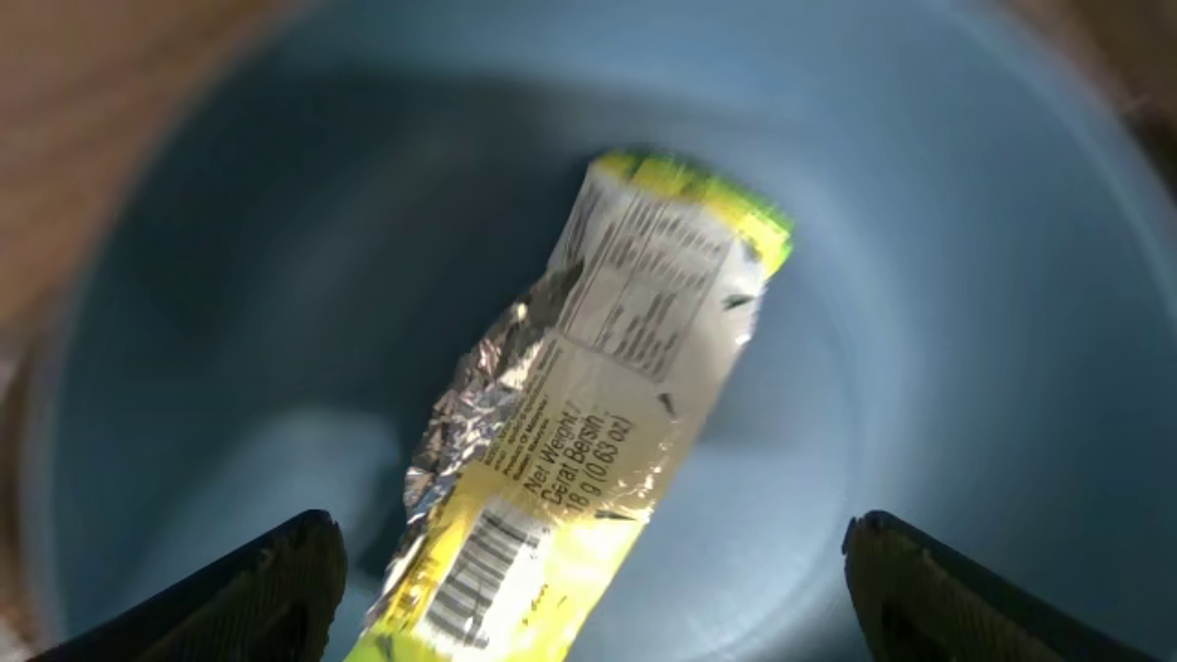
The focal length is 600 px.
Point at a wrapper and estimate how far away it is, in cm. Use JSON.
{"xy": [574, 405], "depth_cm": 11.7}
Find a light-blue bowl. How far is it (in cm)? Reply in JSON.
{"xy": [949, 396], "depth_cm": 13.5}
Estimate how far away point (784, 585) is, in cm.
15.4
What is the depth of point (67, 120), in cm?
14.6
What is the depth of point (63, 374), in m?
0.100
